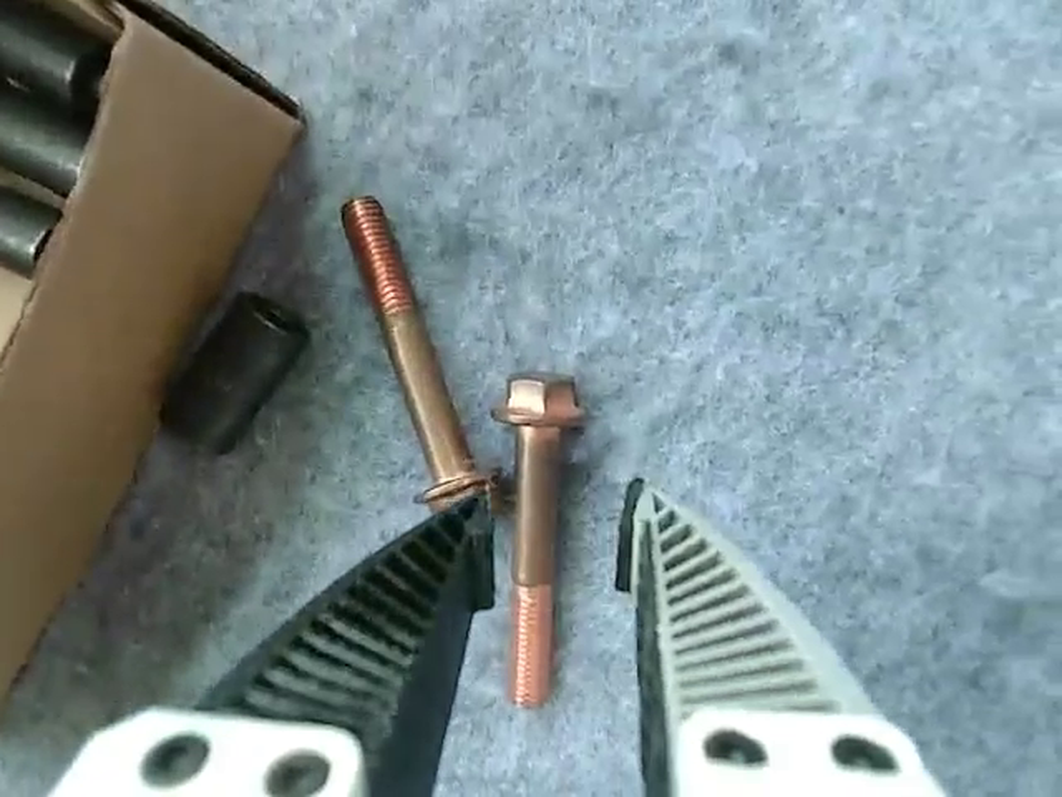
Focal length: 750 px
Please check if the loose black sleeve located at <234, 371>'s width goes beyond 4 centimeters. nope
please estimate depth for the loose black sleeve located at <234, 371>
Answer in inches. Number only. 6.2
